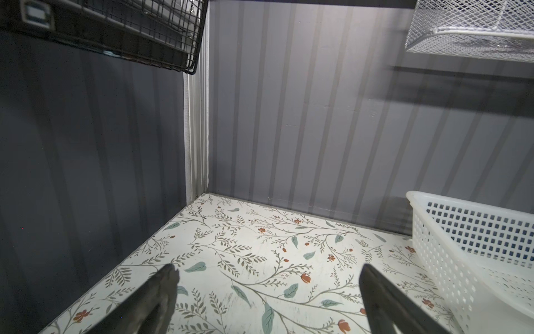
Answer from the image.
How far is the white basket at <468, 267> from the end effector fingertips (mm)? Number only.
261
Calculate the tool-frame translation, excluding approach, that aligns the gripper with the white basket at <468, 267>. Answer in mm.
right: 228 / down: 102
